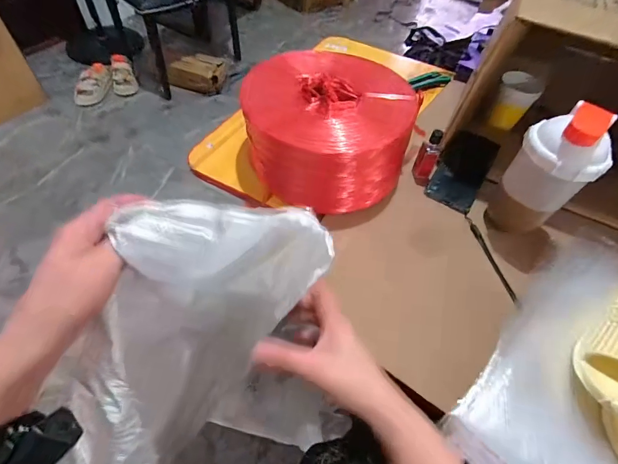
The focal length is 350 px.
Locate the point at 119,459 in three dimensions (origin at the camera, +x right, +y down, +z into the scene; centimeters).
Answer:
(-17.8, 21.3, 32.8)

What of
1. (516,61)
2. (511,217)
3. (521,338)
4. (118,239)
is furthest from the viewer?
(516,61)

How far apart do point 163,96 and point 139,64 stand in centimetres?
28.4

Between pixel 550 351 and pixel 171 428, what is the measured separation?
1.553 ft

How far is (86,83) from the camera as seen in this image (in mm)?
1783

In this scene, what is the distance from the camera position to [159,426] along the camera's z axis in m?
0.405

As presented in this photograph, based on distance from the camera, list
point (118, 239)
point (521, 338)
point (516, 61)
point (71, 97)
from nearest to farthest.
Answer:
point (118, 239), point (521, 338), point (516, 61), point (71, 97)

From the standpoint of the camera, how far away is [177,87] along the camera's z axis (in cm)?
182.4

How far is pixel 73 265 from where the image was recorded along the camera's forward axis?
26.0 cm

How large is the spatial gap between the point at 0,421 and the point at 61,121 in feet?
5.905

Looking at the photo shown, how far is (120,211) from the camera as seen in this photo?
0.290m

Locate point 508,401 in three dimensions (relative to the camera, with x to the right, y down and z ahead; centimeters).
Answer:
(22.2, 18.9, 40.0)

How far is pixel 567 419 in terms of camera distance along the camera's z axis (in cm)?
39.1

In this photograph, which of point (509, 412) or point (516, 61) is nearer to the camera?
point (509, 412)

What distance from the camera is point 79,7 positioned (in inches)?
82.95

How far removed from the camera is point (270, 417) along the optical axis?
97.3 cm

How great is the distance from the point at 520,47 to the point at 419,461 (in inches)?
33.96

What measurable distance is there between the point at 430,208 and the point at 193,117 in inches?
65.10

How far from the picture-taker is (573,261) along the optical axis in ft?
1.686

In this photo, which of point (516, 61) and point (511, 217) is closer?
point (511, 217)

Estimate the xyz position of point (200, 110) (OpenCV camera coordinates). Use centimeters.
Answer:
(-58.6, -65.3, 189.5)

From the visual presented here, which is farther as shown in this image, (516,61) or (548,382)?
(516,61)

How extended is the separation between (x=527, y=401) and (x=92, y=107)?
6.790 feet
